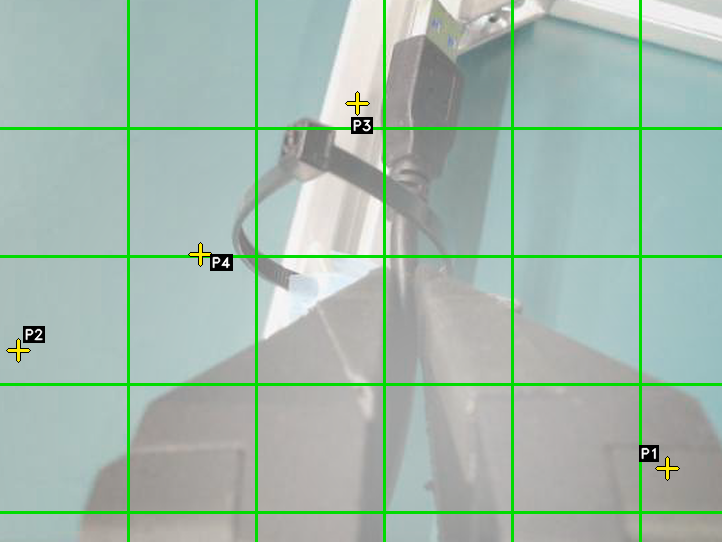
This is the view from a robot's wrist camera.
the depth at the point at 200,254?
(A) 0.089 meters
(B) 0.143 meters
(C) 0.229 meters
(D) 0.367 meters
(C)
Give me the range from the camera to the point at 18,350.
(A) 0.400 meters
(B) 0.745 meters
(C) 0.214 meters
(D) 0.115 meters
(C)
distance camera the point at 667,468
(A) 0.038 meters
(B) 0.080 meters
(B)
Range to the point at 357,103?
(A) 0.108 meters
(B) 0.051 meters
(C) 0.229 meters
(C)
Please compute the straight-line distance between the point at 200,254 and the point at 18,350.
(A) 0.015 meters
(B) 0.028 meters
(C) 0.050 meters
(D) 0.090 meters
(C)
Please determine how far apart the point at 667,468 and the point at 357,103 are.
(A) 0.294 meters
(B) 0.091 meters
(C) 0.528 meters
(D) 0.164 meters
(D)
